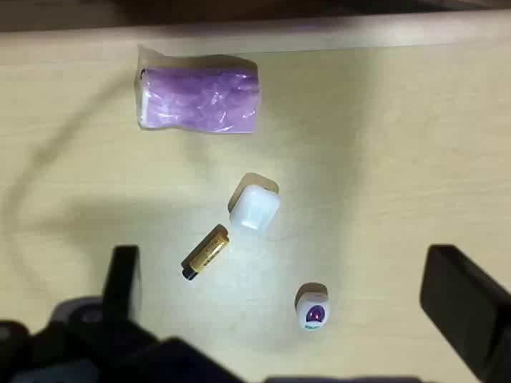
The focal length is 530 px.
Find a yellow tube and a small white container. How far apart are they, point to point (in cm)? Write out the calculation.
Yellow tube: pixel (207, 253), depth ≈ 59.5 cm
Small white container: pixel (313, 311), depth ≈ 63.4 cm
Gap across the image ≈ 14.8 cm
Depth gap = 63.4 - 59.5 = 3.9 cm
Total distance = √(gap across the image² + depth gap²) = √(14.8² + 3.9²) = 15.3 cm
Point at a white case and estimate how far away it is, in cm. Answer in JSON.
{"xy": [255, 207], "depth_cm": 56.2}
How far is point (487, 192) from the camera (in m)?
0.579
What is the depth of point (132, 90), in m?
0.519
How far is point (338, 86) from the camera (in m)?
0.521
